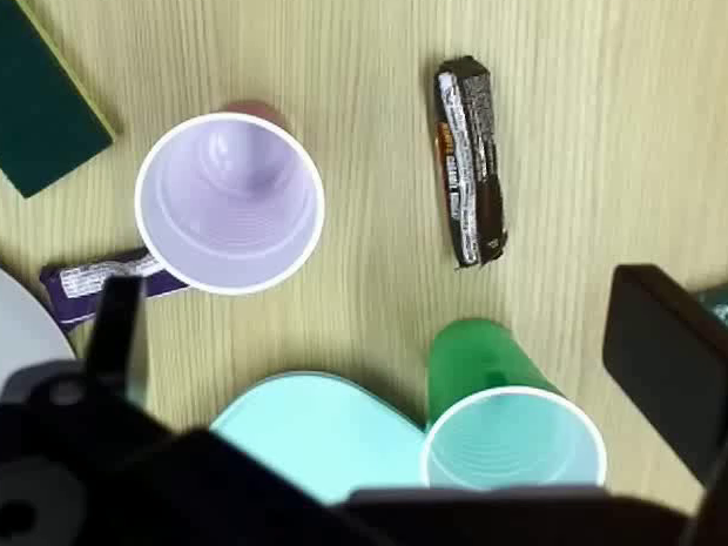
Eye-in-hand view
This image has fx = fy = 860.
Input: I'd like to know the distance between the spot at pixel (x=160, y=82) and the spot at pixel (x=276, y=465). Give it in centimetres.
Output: Around 27.1 centimeters.
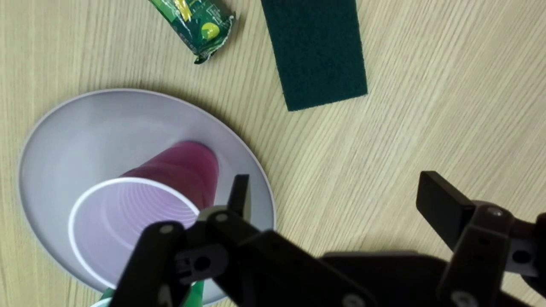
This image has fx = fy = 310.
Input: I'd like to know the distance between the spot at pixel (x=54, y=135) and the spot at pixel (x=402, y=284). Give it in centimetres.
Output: Around 33.6 centimeters.
